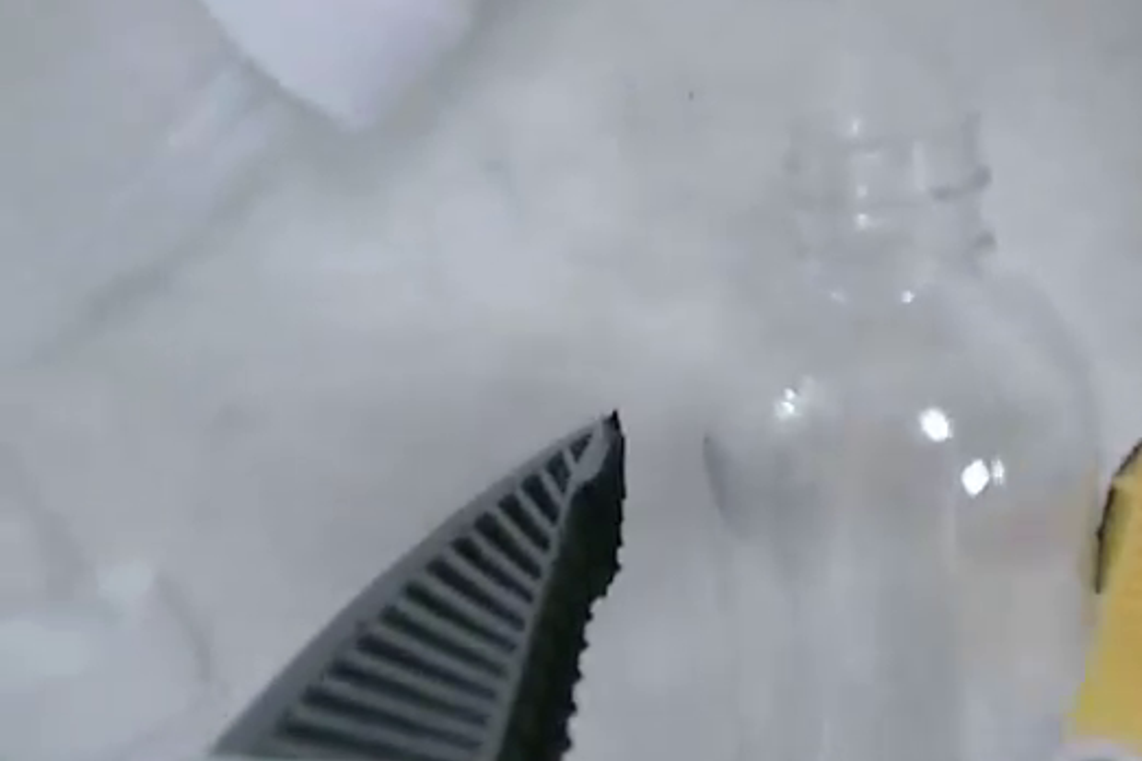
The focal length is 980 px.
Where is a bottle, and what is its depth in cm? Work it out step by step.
Location: (902, 462)
Opposite edges: (707, 435), (1092, 431)
Apparent size = √((1092 − 707)² + (435 − 431)²) = 385 px
Real size ≈ 5.0 cm
Depth = focal length × real size / apparent size = 980 × 5.0 / 385 = 12.7 cm
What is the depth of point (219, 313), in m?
0.138
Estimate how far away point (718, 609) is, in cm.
14.3
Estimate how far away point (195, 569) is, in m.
0.153
